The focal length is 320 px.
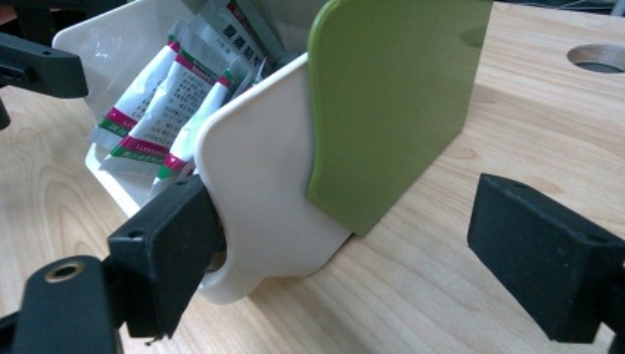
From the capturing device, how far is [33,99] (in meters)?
0.386

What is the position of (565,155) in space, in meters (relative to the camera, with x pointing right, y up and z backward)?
(0.160, 0.013, -0.201)

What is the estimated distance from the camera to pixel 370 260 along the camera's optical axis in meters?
0.173

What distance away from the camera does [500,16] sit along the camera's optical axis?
0.345 m

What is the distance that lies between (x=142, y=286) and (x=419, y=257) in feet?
0.471

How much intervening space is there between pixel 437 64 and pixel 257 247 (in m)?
0.118

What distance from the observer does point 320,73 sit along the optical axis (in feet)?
0.306

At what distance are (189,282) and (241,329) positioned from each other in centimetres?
10.2

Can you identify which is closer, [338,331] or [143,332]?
[143,332]

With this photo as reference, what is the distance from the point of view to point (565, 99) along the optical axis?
0.780 ft

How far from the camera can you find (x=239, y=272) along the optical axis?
0.335 feet

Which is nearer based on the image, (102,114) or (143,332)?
(143,332)

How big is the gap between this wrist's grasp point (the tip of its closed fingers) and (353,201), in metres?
0.039

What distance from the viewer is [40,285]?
0.053 meters

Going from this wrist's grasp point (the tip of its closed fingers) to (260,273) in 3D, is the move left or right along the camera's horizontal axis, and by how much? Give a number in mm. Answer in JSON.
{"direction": "left", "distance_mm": 27}

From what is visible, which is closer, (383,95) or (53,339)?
(53,339)

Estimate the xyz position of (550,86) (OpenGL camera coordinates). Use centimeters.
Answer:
(18.8, 7.1, -25.1)

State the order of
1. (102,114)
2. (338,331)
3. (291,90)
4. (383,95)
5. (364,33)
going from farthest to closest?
(102,114)
(338,331)
(383,95)
(364,33)
(291,90)

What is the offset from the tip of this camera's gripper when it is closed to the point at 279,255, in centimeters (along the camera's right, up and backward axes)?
(-2.2, -2.5, -1.4)

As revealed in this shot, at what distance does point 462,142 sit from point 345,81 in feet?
0.493

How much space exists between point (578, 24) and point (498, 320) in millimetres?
320

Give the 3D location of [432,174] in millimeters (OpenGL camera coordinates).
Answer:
(78, 1, -207)

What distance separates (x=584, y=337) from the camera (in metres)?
0.066

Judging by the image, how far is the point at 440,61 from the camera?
15.2 centimetres

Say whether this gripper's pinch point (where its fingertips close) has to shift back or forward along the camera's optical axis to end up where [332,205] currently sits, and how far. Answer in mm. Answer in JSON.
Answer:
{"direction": "forward", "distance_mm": 25}

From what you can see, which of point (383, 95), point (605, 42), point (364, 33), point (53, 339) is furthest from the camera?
point (605, 42)

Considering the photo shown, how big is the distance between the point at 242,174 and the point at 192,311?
122mm
